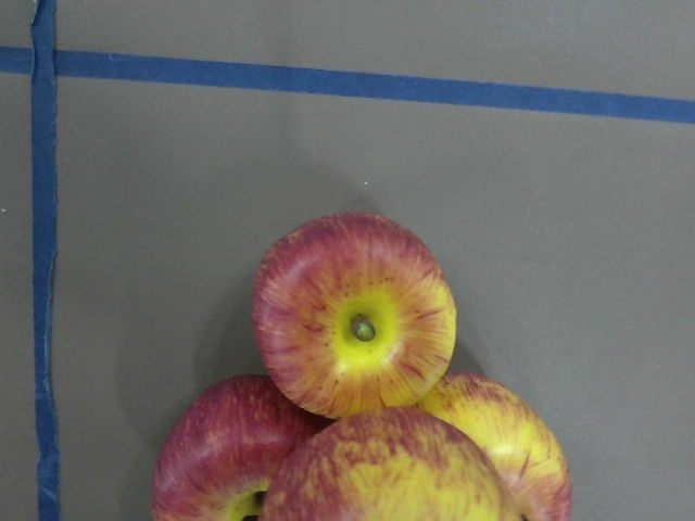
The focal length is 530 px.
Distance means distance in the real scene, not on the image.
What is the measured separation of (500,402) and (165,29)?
16.8 centimetres

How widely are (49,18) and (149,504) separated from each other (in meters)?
0.177

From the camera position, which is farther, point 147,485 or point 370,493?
point 147,485

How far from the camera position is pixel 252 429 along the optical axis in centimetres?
14.7

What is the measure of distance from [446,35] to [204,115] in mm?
92

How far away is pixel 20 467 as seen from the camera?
0.192 meters

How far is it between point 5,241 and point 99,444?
0.080 metres

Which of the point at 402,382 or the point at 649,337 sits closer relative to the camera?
the point at 402,382

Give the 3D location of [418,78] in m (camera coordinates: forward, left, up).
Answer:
(0.194, -0.009, 0.066)

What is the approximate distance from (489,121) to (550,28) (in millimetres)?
41

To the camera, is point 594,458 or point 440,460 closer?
point 440,460

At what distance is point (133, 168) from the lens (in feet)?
0.611

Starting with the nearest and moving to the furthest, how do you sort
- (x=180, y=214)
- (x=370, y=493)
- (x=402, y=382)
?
1. (x=370, y=493)
2. (x=402, y=382)
3. (x=180, y=214)

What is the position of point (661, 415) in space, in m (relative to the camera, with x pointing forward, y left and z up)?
(0.217, -0.110, -0.064)

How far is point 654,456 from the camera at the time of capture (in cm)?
21.8

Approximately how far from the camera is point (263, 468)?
14.5cm

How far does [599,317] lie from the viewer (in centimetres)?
21.0

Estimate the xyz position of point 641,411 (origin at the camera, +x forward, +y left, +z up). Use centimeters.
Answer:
(21.6, -10.1, -6.2)

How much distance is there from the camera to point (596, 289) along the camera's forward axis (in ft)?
0.686

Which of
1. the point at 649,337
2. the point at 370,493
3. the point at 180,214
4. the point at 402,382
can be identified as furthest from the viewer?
the point at 649,337

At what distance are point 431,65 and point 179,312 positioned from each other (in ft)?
0.421

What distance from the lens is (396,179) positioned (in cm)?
19.6

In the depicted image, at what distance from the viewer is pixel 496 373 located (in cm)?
20.7
